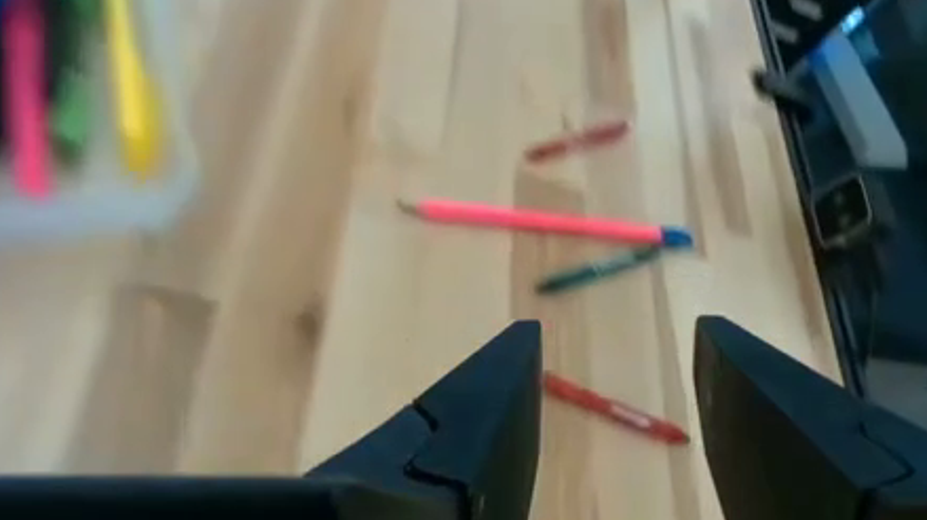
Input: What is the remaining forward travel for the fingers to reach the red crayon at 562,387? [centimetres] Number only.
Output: 19.8
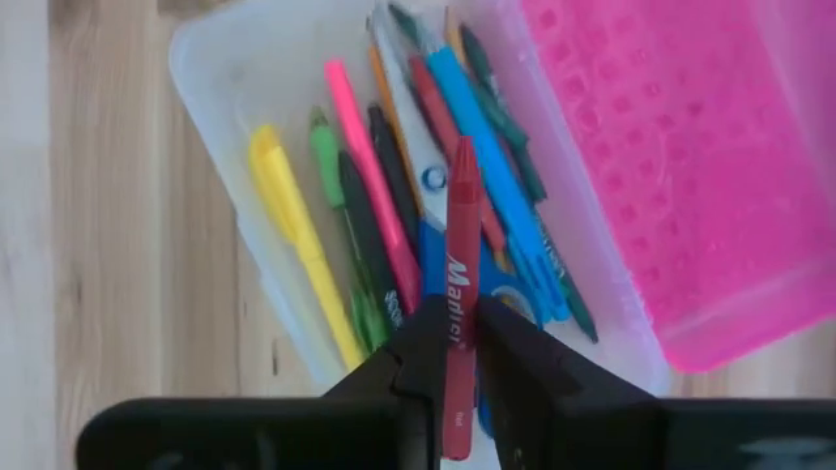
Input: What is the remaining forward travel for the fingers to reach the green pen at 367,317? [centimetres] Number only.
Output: 6.7
